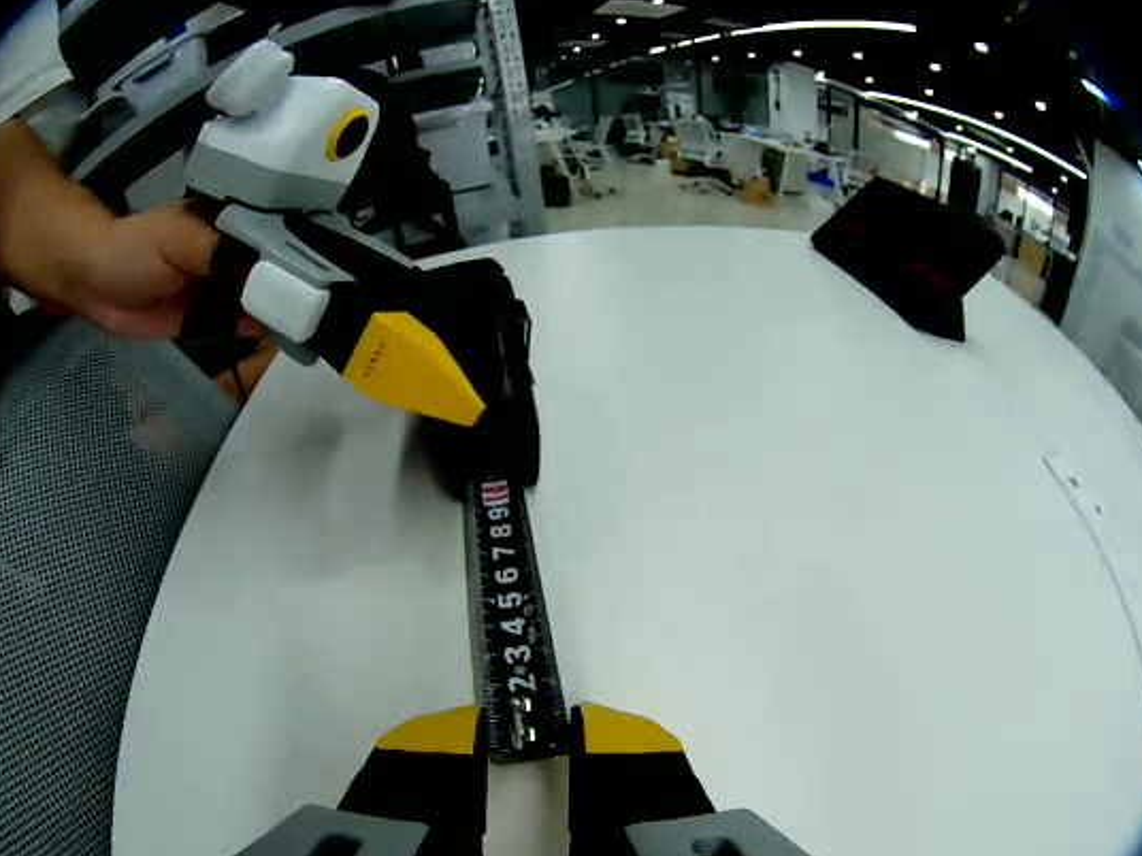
width across the tape measure: 2.2 cm
